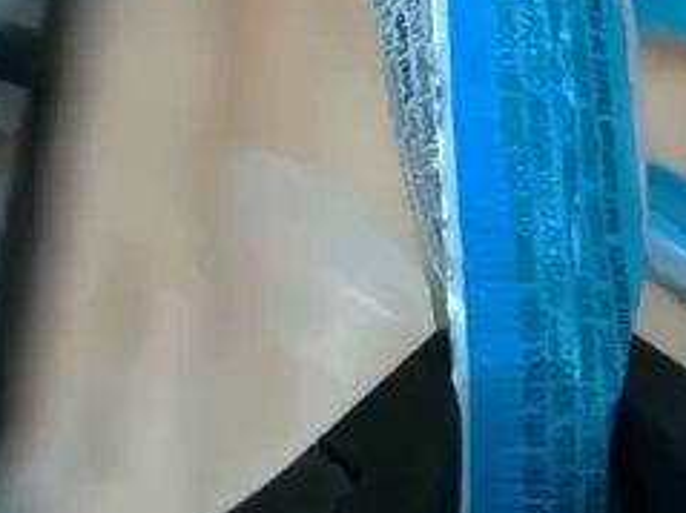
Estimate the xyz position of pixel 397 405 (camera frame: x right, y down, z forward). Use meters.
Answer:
(0.005, 0.013, 0.083)

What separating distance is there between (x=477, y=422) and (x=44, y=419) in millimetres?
325

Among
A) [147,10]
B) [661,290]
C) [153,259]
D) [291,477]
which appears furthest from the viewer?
[147,10]

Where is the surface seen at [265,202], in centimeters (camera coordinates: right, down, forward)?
(-3.0, -2.2, 37.6)

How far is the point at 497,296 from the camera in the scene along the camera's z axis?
0.087m

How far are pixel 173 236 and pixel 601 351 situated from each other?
0.314 metres

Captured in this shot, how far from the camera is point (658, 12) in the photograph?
0.324 meters

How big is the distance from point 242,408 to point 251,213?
78 mm

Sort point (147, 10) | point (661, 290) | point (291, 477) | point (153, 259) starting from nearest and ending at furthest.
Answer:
point (291, 477)
point (661, 290)
point (153, 259)
point (147, 10)

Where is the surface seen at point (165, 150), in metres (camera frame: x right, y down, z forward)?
(-0.074, -0.045, 0.404)

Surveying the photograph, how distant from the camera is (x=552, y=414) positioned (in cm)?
8.6

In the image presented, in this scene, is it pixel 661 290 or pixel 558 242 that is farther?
pixel 661 290

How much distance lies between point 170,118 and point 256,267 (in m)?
0.086

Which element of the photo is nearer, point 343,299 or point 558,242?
point 558,242

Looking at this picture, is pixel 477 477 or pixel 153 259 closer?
pixel 477 477

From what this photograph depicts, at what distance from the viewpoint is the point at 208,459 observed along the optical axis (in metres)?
0.349

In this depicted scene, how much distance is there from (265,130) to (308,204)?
4.2cm

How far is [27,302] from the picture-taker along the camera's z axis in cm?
40.2

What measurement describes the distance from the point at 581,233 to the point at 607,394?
0.051 ft

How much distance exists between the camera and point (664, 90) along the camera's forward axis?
1.080ft

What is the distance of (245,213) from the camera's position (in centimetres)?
37.8

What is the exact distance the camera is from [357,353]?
0.341 m

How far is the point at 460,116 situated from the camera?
9.0 cm
